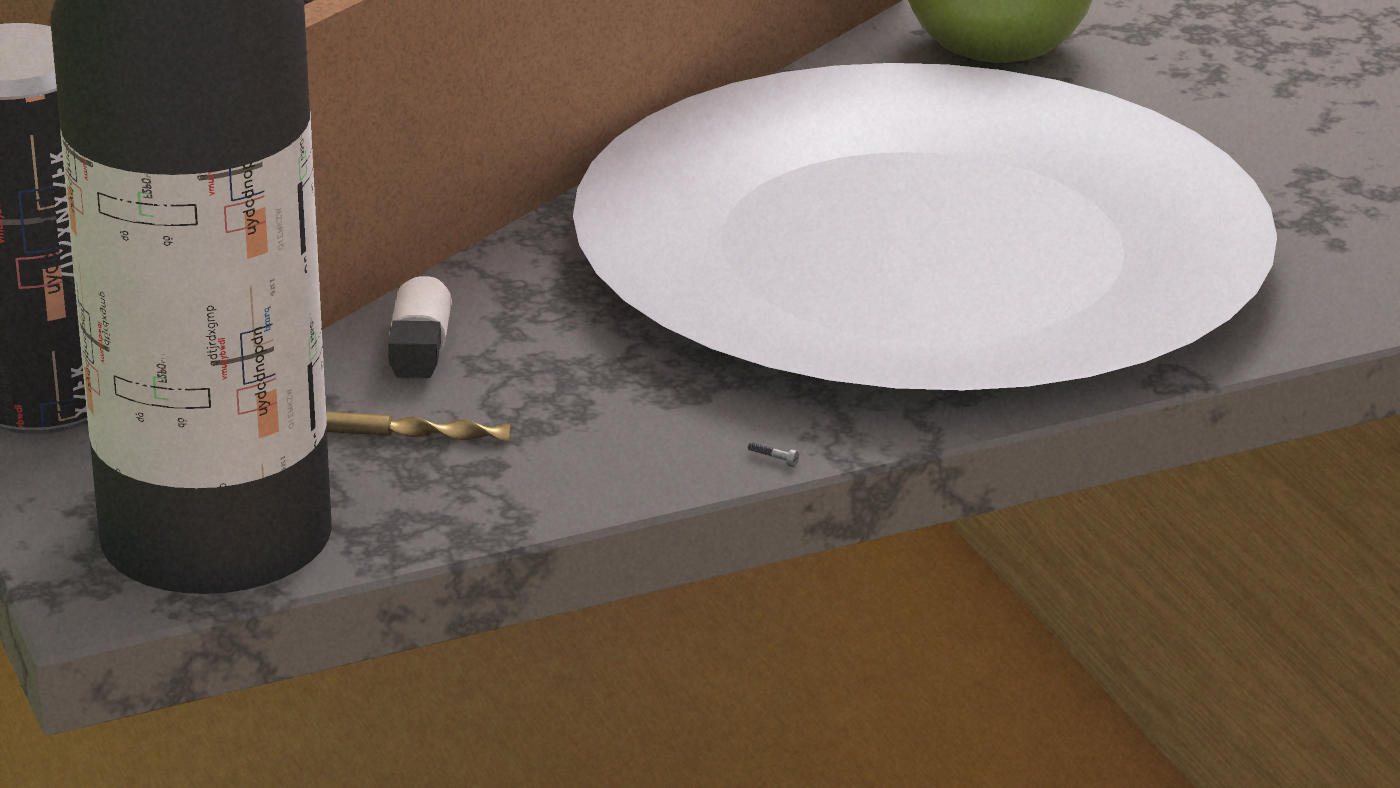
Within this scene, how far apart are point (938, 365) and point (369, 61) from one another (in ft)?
0.750

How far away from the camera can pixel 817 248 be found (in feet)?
4.216

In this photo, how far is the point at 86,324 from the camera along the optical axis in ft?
3.471

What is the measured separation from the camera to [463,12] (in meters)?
1.243

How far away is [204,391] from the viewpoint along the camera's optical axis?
3.445ft

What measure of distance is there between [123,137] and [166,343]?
6.9 cm

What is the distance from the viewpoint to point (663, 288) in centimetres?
123.7

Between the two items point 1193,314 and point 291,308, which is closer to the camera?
point 291,308

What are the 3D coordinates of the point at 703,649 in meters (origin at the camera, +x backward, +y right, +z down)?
(-2.462, 0.003, 0.185)

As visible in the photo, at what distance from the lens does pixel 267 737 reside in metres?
2.365

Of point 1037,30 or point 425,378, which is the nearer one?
point 425,378

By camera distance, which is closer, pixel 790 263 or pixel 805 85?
pixel 790 263

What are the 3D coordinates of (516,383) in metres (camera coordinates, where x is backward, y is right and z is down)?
(-1.204, -0.065, -0.004)

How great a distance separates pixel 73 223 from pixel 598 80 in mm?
328

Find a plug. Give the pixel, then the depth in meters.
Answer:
[418, 327], 1.206 meters

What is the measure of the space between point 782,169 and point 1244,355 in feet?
0.697

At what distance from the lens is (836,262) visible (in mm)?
1276

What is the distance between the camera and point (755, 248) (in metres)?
1.284
